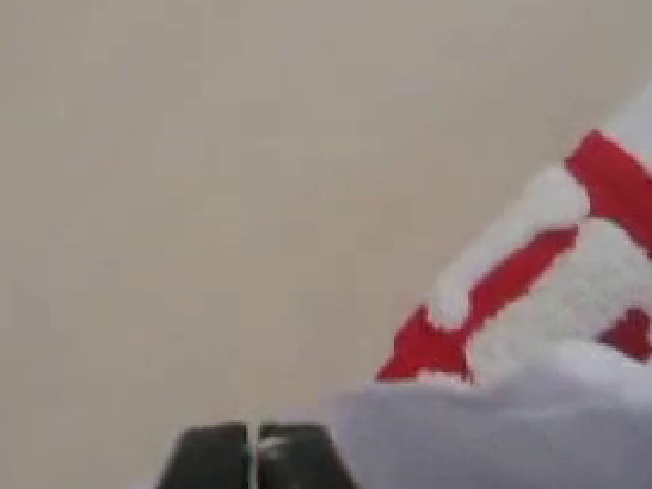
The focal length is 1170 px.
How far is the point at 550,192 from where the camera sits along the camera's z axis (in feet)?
0.87

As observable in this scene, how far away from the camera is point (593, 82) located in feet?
1.02

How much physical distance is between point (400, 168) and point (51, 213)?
127 mm

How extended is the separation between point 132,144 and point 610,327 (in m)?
0.19

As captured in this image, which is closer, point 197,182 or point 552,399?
point 552,399

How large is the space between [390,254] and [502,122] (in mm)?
47

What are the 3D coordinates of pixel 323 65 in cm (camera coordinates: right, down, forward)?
(-0.1, -5.4, 35.3)

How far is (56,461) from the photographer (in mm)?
361

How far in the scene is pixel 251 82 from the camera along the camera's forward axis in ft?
1.20

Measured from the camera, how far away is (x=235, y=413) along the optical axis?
33.6 centimetres

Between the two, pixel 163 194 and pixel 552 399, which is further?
pixel 163 194

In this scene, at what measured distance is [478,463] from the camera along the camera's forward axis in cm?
24.6

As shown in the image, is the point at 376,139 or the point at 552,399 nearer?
the point at 552,399

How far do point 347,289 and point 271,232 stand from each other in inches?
1.26

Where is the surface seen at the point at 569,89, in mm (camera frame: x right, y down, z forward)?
(64, -41, 315)

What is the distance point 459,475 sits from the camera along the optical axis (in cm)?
24.9

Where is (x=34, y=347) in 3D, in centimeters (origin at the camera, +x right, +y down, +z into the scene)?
(-9.4, 3.3, 37.7)

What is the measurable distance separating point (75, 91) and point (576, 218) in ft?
0.67

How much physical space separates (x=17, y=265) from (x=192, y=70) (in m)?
0.09

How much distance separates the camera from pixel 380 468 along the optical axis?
0.837 feet

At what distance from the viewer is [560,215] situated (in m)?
0.26
